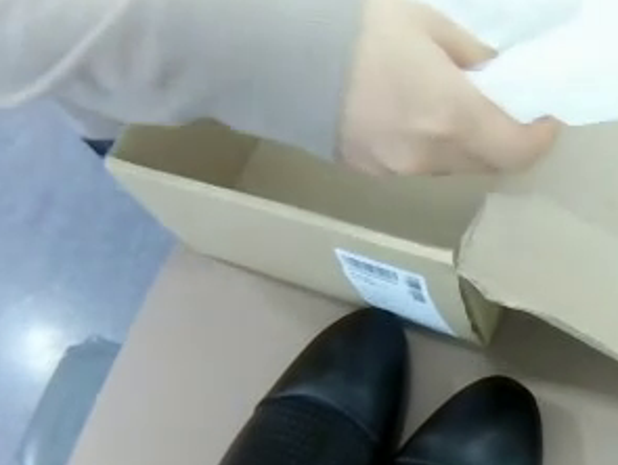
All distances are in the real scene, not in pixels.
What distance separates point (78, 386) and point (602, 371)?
2.932 feet

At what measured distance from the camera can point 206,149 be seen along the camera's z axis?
19.40 inches

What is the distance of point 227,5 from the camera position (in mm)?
301

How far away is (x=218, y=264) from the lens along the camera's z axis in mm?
513

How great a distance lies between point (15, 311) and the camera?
179.9 centimetres

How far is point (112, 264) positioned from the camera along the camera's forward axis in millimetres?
1749

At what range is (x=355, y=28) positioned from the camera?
0.293 m

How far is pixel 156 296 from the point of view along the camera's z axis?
521 millimetres

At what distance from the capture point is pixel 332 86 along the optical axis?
29.8cm

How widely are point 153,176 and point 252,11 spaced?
13.5 centimetres

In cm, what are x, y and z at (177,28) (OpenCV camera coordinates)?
(-5.6, -8.4, 30.5)

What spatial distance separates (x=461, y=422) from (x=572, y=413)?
0.226 ft

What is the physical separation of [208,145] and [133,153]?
2.72 inches

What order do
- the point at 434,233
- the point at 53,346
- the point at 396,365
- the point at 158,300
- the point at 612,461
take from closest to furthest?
the point at 612,461
the point at 396,365
the point at 434,233
the point at 158,300
the point at 53,346

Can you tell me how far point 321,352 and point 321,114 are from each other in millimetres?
166

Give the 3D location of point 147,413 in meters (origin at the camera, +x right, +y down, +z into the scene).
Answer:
(-0.108, 0.115, 0.482)

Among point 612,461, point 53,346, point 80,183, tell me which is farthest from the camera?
point 80,183

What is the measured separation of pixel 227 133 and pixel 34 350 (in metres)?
1.393

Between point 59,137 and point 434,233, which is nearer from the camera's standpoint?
point 434,233

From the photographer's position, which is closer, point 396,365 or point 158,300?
point 396,365

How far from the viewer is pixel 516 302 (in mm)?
308

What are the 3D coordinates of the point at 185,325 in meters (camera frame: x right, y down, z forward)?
(-0.083, 0.060, 0.503)

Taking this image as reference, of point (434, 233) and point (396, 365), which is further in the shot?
point (434, 233)
